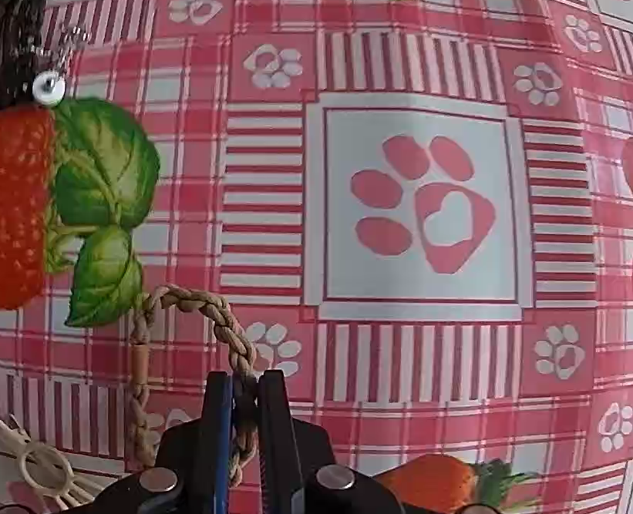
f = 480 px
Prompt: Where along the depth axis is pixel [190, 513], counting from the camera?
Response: Around 67 millimetres.

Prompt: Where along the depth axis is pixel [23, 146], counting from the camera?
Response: Around 145 millimetres.

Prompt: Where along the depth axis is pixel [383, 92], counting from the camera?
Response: Around 152 millimetres.

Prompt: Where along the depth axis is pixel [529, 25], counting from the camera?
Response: Around 160 millimetres.

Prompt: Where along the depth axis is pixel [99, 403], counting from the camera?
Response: Around 136 millimetres.

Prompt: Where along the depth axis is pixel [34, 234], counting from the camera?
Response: Around 141 millimetres.

